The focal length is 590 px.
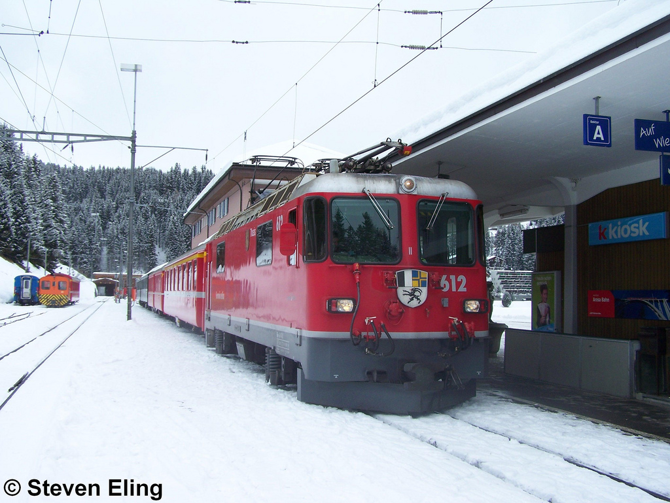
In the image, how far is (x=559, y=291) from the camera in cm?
1207

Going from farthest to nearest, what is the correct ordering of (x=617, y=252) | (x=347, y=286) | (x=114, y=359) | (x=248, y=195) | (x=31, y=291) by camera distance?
(x=31, y=291) > (x=248, y=195) > (x=114, y=359) > (x=617, y=252) > (x=347, y=286)

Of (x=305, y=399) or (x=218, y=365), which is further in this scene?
(x=218, y=365)

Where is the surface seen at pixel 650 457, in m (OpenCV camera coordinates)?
(2.96, 1.93, 5.53)

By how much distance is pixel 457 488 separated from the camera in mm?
4523

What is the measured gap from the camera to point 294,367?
900 cm

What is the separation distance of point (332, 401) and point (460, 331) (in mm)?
1817

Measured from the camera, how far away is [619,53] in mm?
5898

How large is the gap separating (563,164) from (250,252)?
5.69 meters

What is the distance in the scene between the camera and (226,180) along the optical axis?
2944 cm

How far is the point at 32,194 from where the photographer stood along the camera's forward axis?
66.5m

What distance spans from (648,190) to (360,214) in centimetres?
537

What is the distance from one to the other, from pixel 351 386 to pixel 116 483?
3334 millimetres

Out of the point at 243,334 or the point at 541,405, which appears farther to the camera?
the point at 243,334

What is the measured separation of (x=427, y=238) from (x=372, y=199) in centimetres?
86

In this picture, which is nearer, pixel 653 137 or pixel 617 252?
pixel 653 137

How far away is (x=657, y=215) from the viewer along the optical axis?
366 inches

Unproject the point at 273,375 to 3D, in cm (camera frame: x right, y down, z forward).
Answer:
(-93, 190, 900)

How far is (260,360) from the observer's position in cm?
1114

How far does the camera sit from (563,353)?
9.87 metres

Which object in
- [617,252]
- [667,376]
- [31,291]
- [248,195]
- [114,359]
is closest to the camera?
[667,376]

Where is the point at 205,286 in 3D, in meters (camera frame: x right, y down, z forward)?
(-3.41, 0.92, 15.58)

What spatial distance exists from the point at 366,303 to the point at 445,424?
165 centimetres
